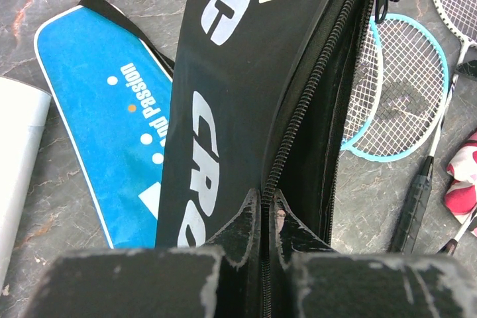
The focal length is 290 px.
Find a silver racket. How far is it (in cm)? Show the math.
Location: (368, 76)
Endpoints: (354, 153), (377, 31)
Span in the image = √((377 − 354)² + (153 − 31)²) = 124 px
Real span ≈ 17.8 cm
Depth = focal length × real span ÷ span in the image = 290 × 17.8 ÷ 124 = 41.6 cm
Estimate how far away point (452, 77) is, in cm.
45.6
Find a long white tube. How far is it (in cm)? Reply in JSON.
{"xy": [16, 103], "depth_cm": 26.9}
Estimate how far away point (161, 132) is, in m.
0.316
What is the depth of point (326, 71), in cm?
12.4
